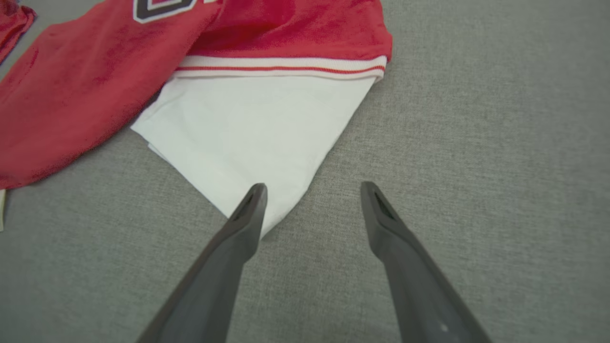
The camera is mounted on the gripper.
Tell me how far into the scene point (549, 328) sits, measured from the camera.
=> 9.8 cm
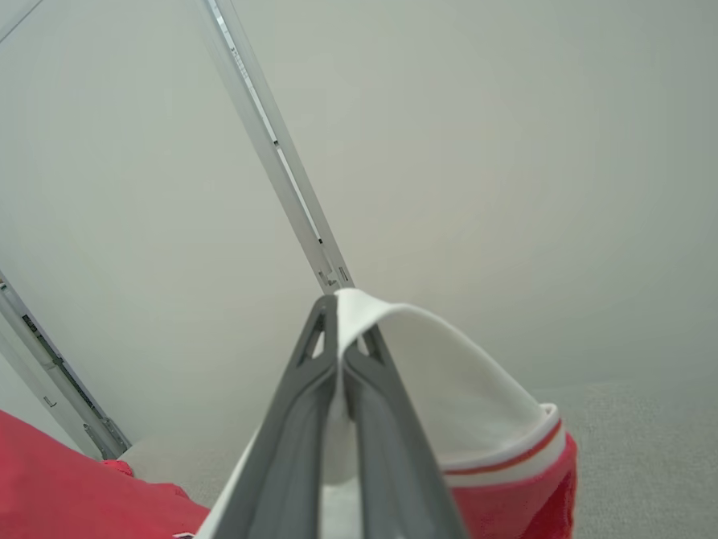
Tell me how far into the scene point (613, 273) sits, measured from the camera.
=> 73.5 cm
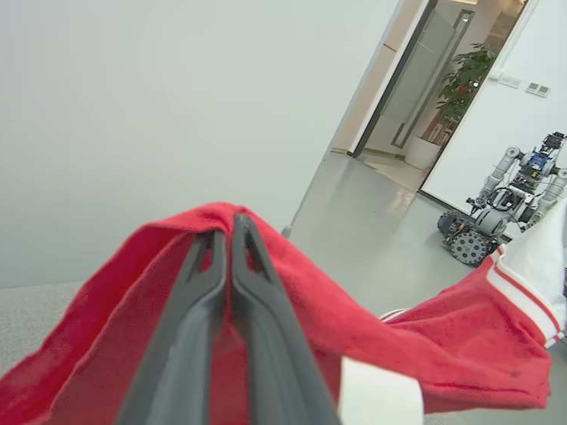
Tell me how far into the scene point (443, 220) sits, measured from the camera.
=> 291.5 cm
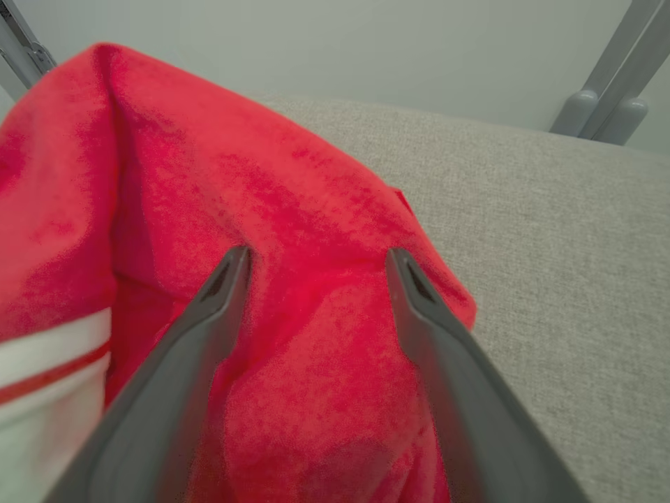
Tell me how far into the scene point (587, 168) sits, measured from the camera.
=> 22.8 cm
